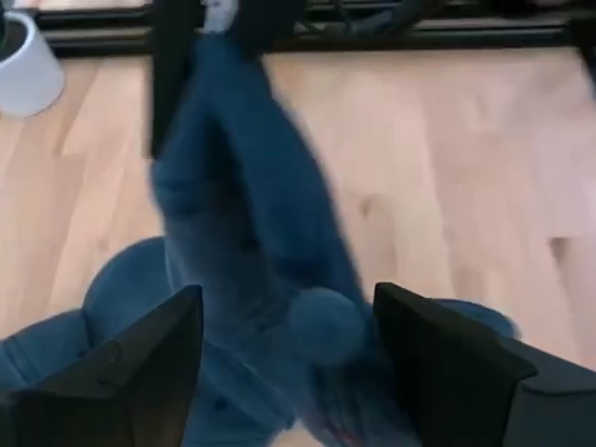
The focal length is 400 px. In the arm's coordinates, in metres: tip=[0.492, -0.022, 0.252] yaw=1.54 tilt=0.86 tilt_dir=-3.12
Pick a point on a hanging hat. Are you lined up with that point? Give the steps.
Hanging hat: at (243, 236)
Where the gripper would land, going straight down: (283, 297)
Gap right in the image: about -0.011 m
Gap up in the image: about 0.017 m
Image right, in the arm's axes = (cos(yaw), sin(yaw)) = (cos(1.54), sin(1.54)) = (0.031, 1.000)
Image up, in the arm's axes = (-sin(yaw), cos(yaw)) = (-1.000, 0.031)
Move = gap right * image right + gap up * image up = -0.011 * (0.031, 1.000) + 0.017 * (-1.000, 0.031) = (-0.017, -0.010) m
Target = tip + move = (0.492, -0.022) + (-0.017, -0.010) = (0.475, -0.032) m
Length of the move = sqrt((-0.017)^2 + (-0.010)^2) = 0.01972 m
Lined up (within 0.02 m)? 0.01972 < 0.02, so yes
